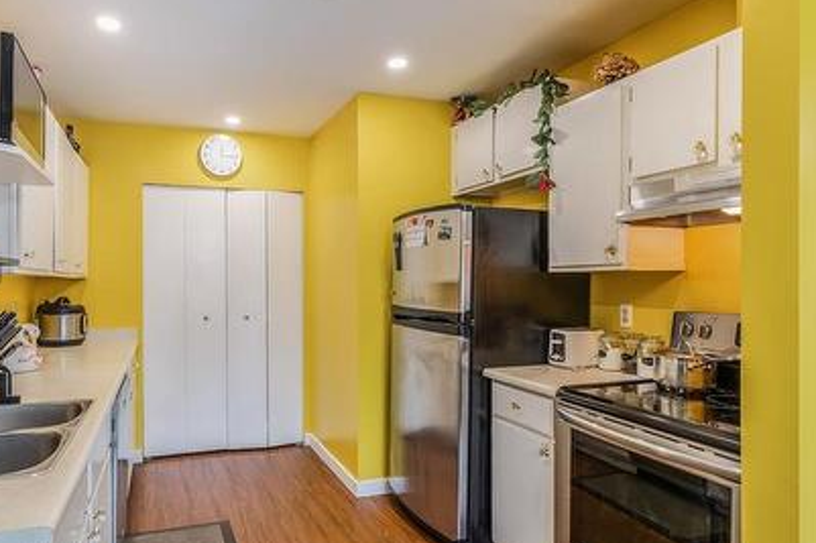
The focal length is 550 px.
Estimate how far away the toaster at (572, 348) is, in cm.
260.5
